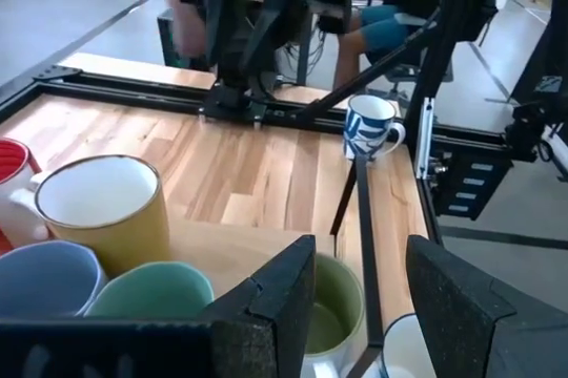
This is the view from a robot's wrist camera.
With x increasing rightward, is the step dx from the image centre to the yellow mug at <97, 200> positive? -> No.
Relative to the yellow mug at <97, 200>, does the gripper go toward or away from it when sliding slightly left in the camera's view? -> Toward.
